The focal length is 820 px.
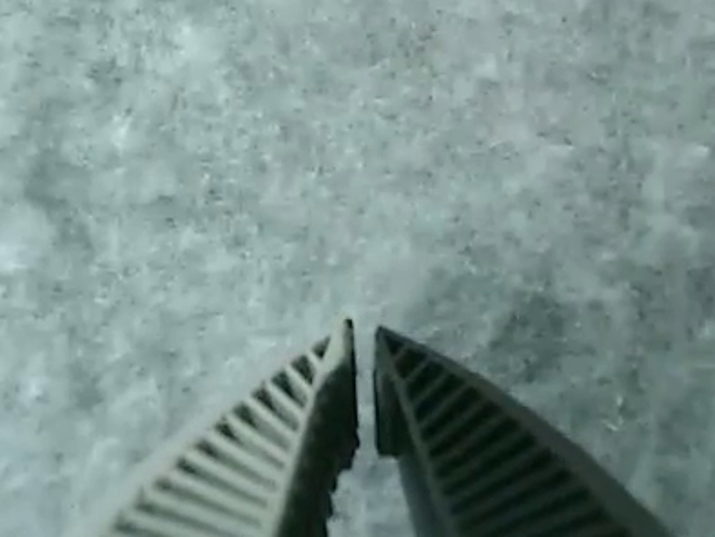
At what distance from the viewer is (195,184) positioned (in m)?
0.16

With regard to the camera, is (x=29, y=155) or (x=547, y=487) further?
(x=29, y=155)

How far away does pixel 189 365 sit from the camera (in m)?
0.15

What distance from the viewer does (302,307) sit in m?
0.15

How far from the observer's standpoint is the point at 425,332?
0.14 metres

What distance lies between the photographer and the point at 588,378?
0.14 meters

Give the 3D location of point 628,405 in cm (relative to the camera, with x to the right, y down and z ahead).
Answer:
(4.6, 2.3, 13.7)

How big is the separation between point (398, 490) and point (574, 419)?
32 mm

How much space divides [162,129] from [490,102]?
6.3 centimetres

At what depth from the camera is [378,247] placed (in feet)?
0.49

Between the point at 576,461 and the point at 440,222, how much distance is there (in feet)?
0.21

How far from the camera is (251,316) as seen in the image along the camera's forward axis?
0.15 meters

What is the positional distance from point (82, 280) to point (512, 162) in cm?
8.2

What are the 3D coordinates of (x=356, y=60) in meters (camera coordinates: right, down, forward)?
(0.000, -0.040, 0.155)

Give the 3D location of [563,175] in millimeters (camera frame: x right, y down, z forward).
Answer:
(37, -17, 145)

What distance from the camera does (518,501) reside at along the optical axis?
0.09 metres

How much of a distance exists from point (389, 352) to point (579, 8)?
0.252 ft

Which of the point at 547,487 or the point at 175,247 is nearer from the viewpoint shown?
the point at 547,487

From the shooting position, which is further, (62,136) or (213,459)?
(62,136)

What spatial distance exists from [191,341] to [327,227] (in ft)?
0.10

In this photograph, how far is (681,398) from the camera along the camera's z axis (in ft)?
0.44
